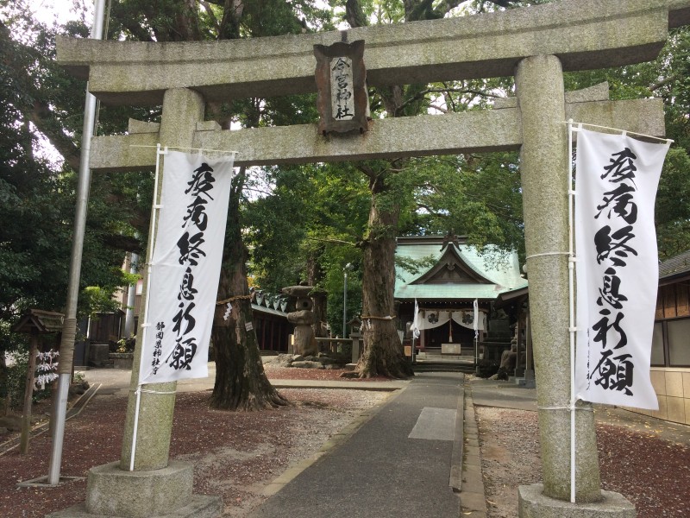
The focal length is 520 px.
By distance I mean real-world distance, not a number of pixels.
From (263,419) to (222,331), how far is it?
6.68 feet

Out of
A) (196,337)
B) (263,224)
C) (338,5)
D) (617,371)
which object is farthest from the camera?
(338,5)

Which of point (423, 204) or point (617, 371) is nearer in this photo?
point (617, 371)

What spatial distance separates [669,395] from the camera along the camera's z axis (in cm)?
1080

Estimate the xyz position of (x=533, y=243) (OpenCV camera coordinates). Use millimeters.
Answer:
(1665, -133, 4582)

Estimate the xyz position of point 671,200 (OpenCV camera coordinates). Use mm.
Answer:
(7341, -1309, 11664)

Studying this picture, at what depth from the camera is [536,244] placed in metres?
4.56

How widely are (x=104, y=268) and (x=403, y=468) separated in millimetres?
6478

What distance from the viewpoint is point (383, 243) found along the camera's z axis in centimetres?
1842

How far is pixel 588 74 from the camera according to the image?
40.4ft

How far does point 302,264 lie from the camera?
1201 inches

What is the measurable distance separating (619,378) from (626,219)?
50.5 inches

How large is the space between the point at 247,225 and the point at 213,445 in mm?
4736

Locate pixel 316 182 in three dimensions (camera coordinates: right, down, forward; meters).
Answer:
(-1.05, -2.76, 18.78)

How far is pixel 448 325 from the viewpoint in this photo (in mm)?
27203

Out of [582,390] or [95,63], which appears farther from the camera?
[95,63]

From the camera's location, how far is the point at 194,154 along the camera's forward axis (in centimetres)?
516

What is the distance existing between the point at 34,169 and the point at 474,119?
6.88 meters

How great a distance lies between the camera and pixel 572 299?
171 inches

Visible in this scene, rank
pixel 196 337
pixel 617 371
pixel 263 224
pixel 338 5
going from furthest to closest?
pixel 338 5, pixel 263 224, pixel 196 337, pixel 617 371

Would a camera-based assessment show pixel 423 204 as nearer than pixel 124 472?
No

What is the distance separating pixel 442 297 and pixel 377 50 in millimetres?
19519

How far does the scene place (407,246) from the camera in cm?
3022
